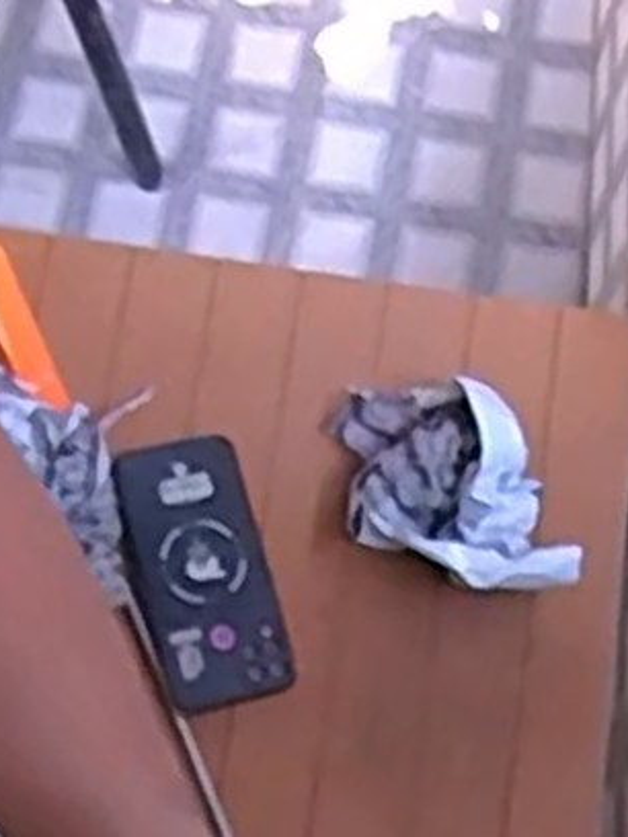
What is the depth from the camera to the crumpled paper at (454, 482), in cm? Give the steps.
Opposite edges: (360, 545), (581, 546)
Real size across the line of sight ≈ 13.3 cm
Apparent size = sqrt((581 - 360)^2 + (546 - 545)^2) = 221 px
Focal length ≈ 1590 px
Distance from the camera = focal length * real size / apparent size = 1590 * 13.3 / 221 = 95.7 cm
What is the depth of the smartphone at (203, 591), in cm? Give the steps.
Opposite edges: (161, 442), (236, 703)
Real size across the line of sight ≈ 16.7 cm
Apparent size = sqrt((236 - 161)^2 + (703 - 442)^2) = 272 px
Distance from the camera = focal length * real size / apparent size = 1590 * 16.7 / 272 = 97.6 cm
